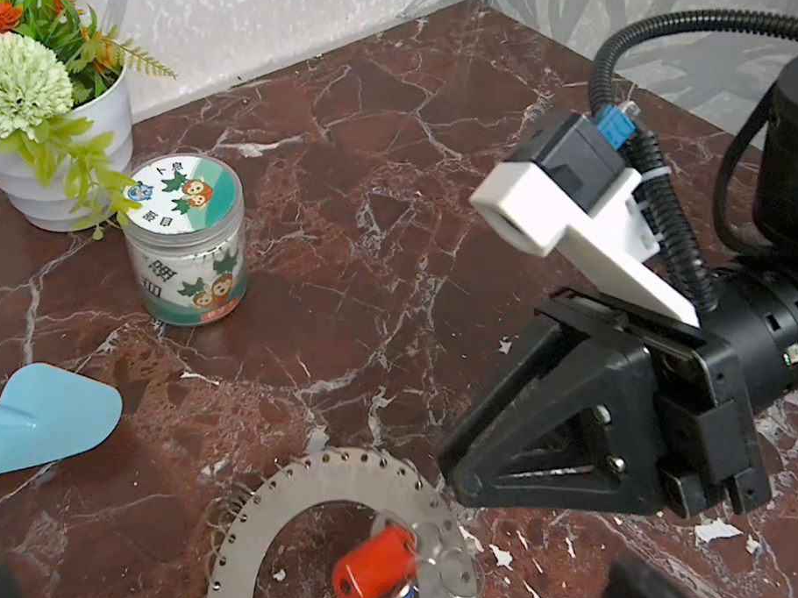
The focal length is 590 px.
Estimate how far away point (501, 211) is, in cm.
22.0
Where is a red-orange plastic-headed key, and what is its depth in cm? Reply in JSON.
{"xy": [378, 564], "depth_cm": 31.2}
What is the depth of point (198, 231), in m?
0.378
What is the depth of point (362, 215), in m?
0.523
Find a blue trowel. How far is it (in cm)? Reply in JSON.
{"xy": [56, 414], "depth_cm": 37.8}
